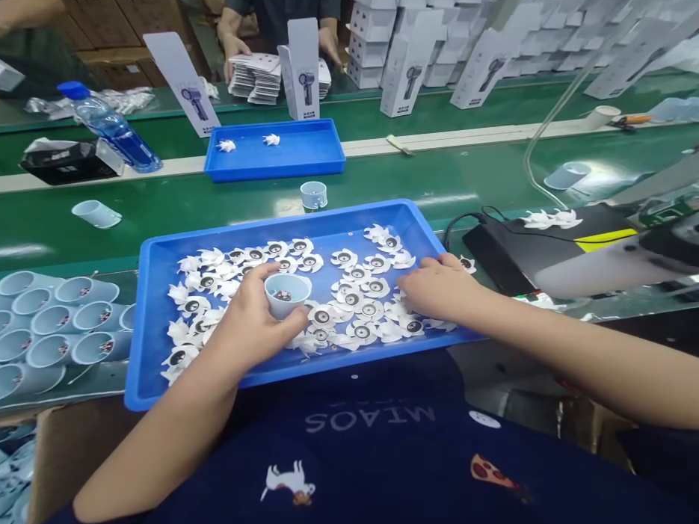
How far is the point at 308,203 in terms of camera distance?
487 mm

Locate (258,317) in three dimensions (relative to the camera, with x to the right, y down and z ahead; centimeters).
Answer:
(-8.5, 6.8, 20.9)

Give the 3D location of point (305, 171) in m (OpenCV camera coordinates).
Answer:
(-0.106, -0.286, 0.550)

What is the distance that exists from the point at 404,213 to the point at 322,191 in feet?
0.580

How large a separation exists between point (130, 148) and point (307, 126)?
1.419 ft

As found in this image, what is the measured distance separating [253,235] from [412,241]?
283mm

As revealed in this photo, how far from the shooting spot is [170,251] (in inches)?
14.91

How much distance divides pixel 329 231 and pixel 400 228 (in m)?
0.130

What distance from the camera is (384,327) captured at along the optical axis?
354 mm

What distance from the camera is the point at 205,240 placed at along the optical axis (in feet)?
1.302

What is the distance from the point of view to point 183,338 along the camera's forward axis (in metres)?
0.316

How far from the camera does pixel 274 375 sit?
262 millimetres

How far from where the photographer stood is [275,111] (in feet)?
3.075

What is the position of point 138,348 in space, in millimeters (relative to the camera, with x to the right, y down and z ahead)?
(-260, 142, 262)

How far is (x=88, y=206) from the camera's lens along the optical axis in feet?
1.333

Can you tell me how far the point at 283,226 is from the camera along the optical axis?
414 mm
